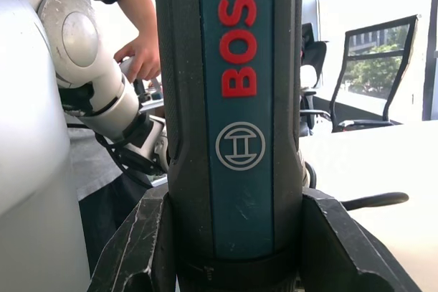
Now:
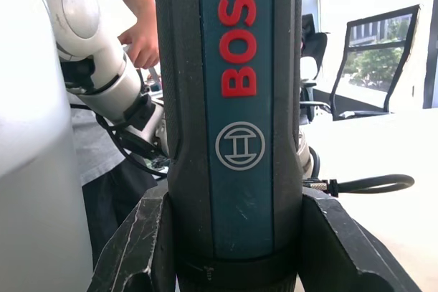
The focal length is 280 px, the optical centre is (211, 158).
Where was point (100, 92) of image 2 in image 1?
[99, 114]
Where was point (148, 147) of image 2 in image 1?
[147, 163]
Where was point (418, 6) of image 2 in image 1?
[415, 16]
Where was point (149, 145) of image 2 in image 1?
[148, 161]
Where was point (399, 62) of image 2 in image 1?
[398, 70]
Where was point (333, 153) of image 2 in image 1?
[333, 166]
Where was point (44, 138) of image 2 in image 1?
[44, 169]
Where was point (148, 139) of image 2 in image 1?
[146, 156]
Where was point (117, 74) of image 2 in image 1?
[116, 97]
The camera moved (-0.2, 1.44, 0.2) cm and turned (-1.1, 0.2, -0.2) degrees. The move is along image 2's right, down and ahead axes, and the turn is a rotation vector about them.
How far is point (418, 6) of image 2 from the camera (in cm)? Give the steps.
Same point in image 1: (415, 16)
Lens distortion: too large to triangulate
Depth ≈ 93.9 cm
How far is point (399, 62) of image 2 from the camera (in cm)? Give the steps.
Same point in image 1: (398, 70)
Lens distortion: small
With the camera's turn undone = (398, 70) rotated by (1.1, -0.2, 0.2) degrees = (398, 65)
Disparity in y = 65 − 62 = 3 px, too small to triangulate
Depth ≈ 101.1 cm
